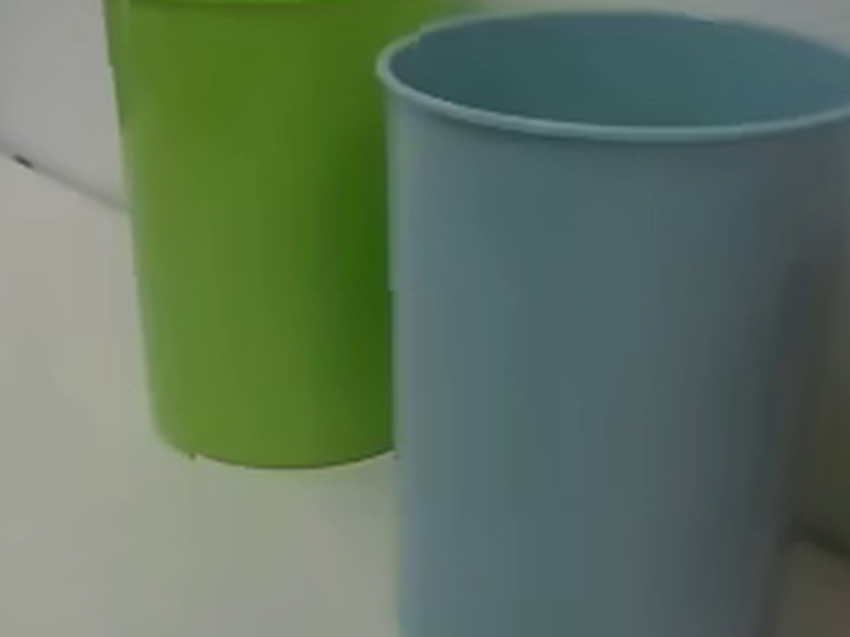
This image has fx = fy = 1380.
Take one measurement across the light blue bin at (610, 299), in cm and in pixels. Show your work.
Real span ~ 13.8 cm
Edge pixels: (397, 369), (809, 369)
Span in the image = 809 - 397 = 412 px
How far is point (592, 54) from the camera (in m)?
0.517
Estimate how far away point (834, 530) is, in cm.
60.8
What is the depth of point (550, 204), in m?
0.400
